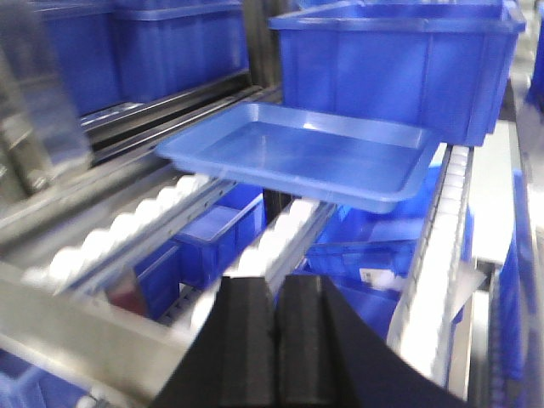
Determine the distance from point (445, 344) to the blue tray near (293, 152). In centimetres, please.
=> That's roughly 33.3 cm.
Determine the distance from point (325, 109) to point (73, 124). In centimetres, please.
=> That's roughly 38.1 cm.
Determine the distance from point (344, 157) to point (286, 393). In centimetres, please.
=> That's roughly 49.3 cm.
Determine the distance from point (87, 177) to point (116, 124). In centimetres, please.
=> That's roughly 17.4 cm.
Please tell me the depth of the blue tray near (293, 152) as seen from the camera. In centimetres, please.
=> 57.1 cm, roughly.
